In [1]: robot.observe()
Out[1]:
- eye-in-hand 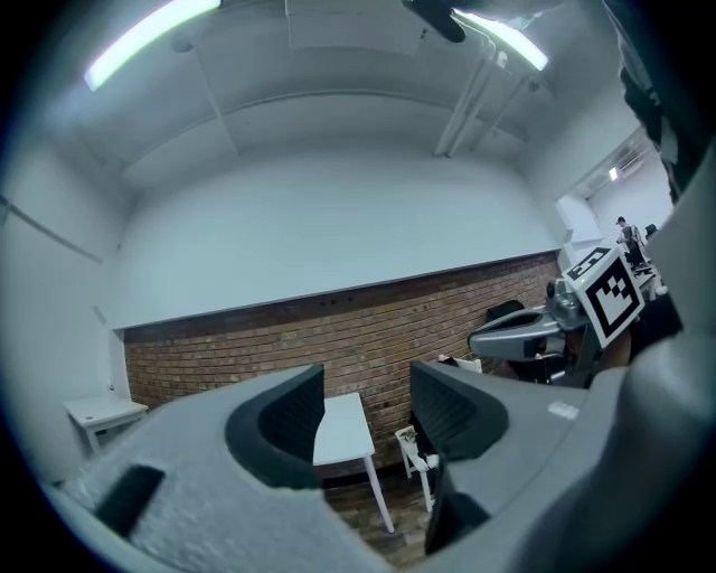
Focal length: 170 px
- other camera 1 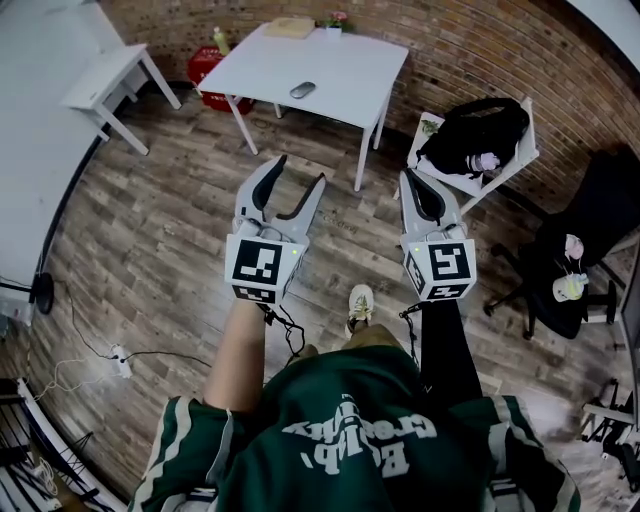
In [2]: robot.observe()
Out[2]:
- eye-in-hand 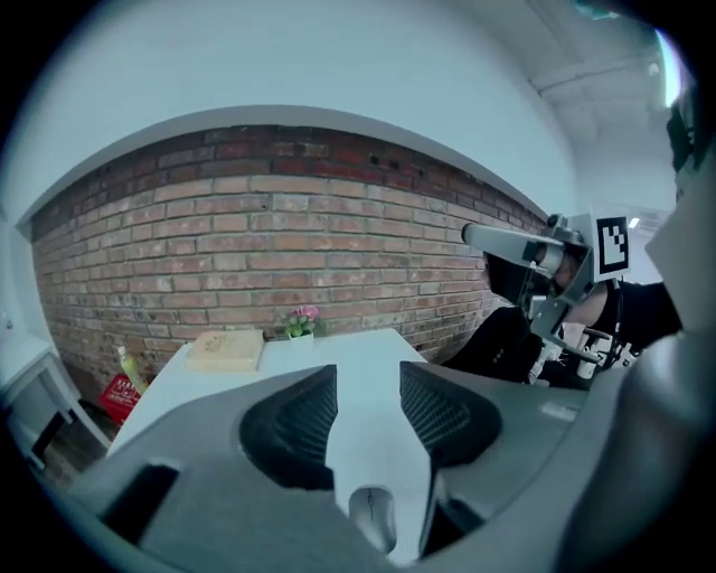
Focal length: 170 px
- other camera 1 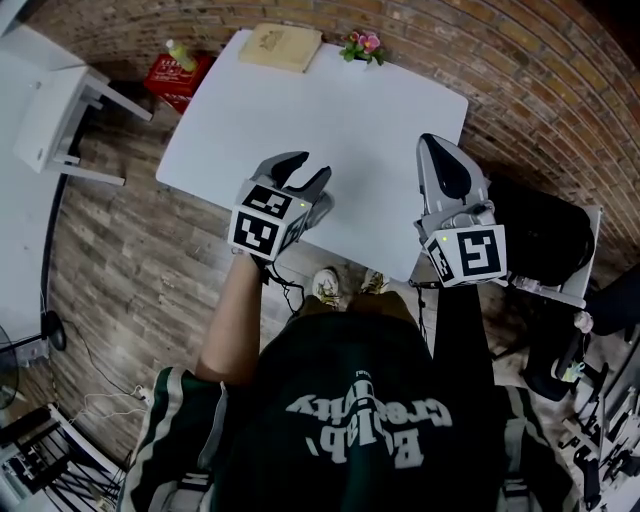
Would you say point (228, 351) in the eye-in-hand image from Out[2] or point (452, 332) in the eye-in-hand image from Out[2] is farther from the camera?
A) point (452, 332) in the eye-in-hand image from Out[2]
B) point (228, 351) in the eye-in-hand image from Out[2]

A

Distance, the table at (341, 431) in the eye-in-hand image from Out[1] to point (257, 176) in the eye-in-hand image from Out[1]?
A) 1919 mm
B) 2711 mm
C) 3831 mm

A

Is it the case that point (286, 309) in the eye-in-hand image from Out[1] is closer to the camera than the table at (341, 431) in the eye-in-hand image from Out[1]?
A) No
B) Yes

A

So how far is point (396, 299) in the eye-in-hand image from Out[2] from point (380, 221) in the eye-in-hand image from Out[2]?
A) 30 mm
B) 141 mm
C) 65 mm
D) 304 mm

D

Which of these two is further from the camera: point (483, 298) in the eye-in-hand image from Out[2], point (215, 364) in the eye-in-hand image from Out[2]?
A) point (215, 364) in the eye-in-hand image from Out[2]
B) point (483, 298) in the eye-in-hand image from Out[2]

B

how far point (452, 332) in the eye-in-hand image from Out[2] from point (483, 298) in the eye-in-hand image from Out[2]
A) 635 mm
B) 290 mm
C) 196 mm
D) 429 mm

B

